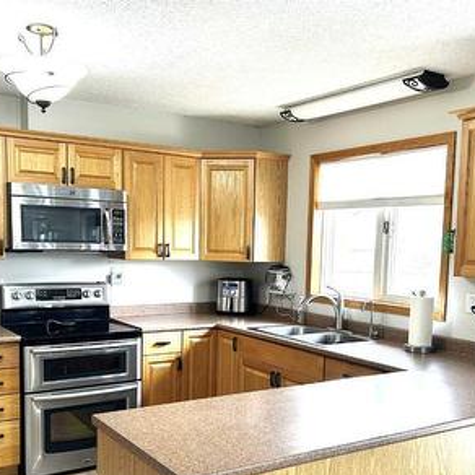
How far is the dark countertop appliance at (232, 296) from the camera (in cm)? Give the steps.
Edges: (216, 296), (252, 296)
True span ≈ 28.1 cm
Span in pixels = 252 − 216 = 36 px
Focal length ≈ 610 px
Depth = focal length × true span / span in pixels = 610 × 28.1 / 36 = 476.1 cm
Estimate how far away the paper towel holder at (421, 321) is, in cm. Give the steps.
Edges: (422, 289), (418, 352)
True span ≈ 33.5 cm
Span in pixels = √((422 − 418)² + (352 − 289)²) = 63 px
Depth = focal length × true span / span in pixels = 610 × 33.5 / 63 = 324.4 cm
